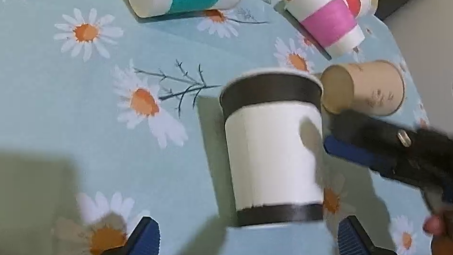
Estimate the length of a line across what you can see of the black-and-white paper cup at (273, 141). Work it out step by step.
Physical size ≈ 9.0 cm
Endpoints: (268, 71), (279, 225)
Apparent size = √((279 − 268)² + (225 − 71)²) = 154 px
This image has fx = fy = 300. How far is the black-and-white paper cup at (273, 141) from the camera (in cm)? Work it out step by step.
Distance from the camera = focal length × physical size / apparent size = 300 × 9.0 / 154 = 17.5 cm
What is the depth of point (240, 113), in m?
0.177
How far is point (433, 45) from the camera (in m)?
0.784
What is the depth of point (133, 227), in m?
0.158
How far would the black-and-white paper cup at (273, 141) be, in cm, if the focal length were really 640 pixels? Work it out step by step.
Distance from the camera = focal length × physical size / apparent size = 640 × 9.0 / 154 = 37.4 cm
